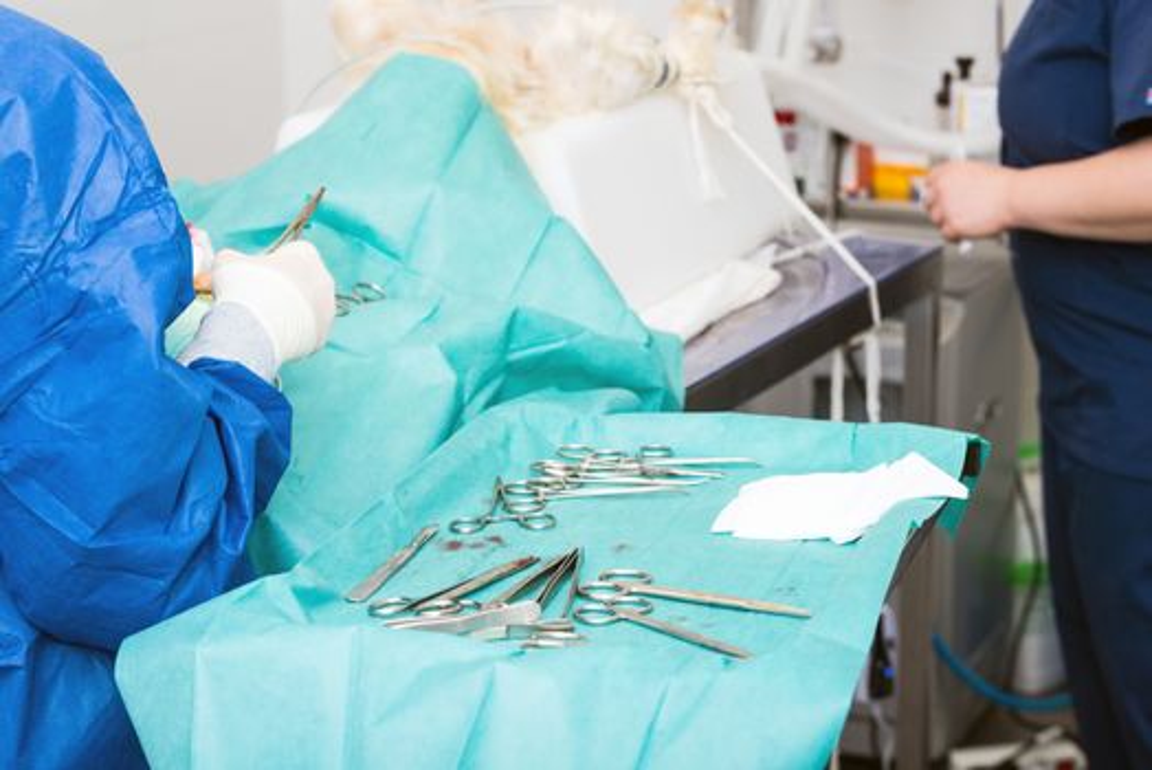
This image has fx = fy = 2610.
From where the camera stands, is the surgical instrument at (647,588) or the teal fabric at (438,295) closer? The surgical instrument is nearer the lens.
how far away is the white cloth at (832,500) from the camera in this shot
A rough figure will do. Roughly 1.9 m.
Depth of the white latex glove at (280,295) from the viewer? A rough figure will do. 1.9 m, roughly.
